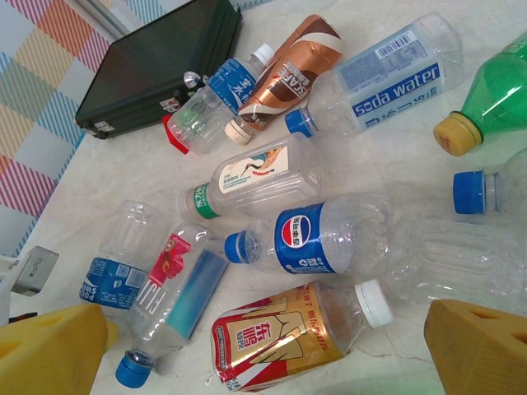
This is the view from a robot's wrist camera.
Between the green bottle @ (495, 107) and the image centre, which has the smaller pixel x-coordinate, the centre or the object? the centre
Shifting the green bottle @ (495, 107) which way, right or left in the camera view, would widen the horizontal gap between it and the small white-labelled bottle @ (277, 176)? right
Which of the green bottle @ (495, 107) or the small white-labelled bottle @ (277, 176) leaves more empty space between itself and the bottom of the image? the green bottle
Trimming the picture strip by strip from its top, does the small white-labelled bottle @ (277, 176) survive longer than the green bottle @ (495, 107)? yes
